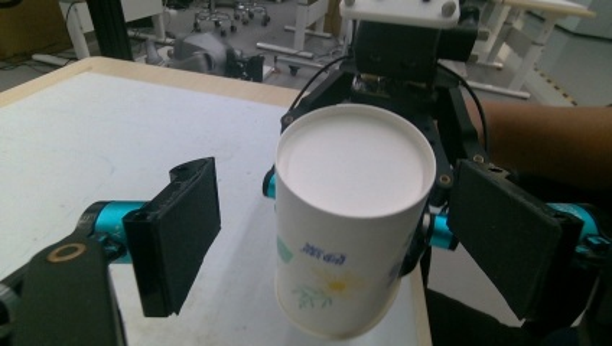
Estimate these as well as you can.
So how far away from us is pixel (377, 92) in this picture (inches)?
7.2 inches

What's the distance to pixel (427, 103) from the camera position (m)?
0.177 meters

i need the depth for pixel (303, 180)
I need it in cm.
8.0 centimeters

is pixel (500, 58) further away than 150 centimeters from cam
yes

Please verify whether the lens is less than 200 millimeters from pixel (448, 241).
yes

